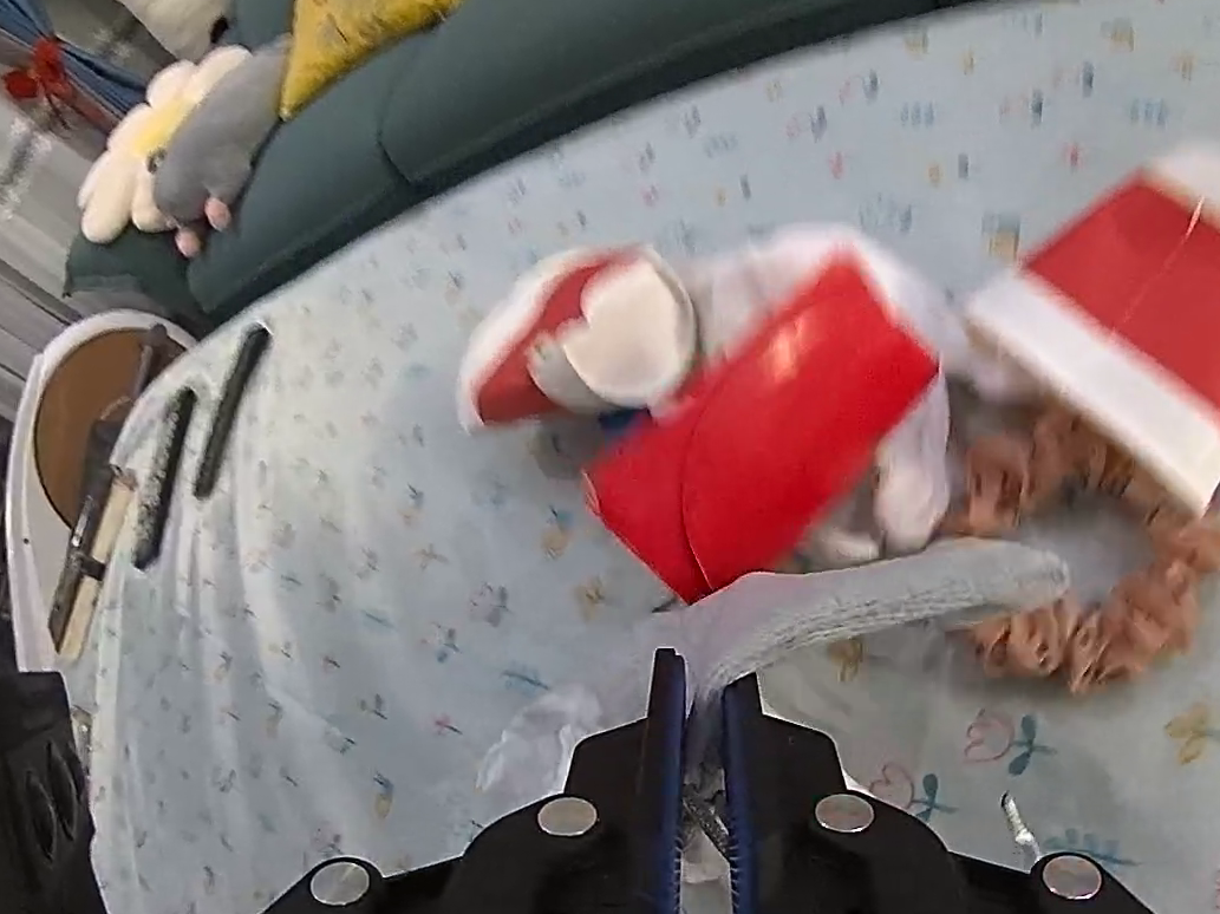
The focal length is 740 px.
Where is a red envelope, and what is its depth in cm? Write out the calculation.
Pixel: (715, 490)
Edge pixels: (636, 554), (905, 326)
Size in the image = √((905 − 636)² + (554 − 326)²) = 353 px
Real size ≈ 8.6 cm
Depth = focal length × real size / size in the image = 740 × 8.6 / 353 = 18.0 cm
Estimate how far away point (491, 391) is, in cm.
26.2
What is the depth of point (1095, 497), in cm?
18.3
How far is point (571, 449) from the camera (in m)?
0.291
